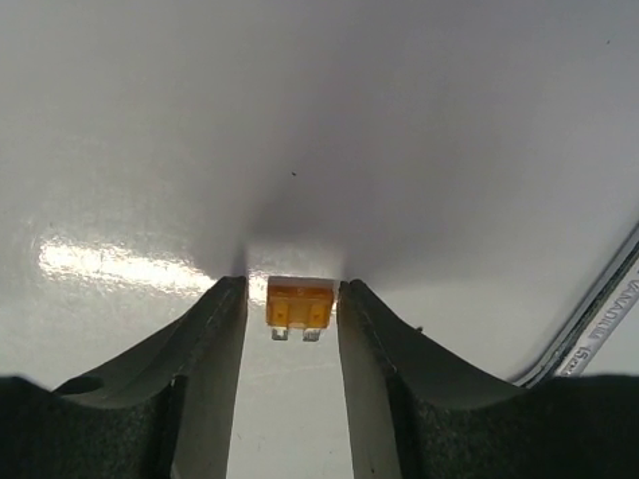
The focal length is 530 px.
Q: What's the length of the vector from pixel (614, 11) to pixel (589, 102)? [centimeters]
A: 2.1 centimeters
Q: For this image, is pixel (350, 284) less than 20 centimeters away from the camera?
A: yes
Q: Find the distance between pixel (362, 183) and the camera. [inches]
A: 5.5 inches
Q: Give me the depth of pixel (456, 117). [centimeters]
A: 13.2 centimeters
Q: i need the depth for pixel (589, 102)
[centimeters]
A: 13.2 centimeters
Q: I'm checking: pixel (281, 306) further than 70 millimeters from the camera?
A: yes
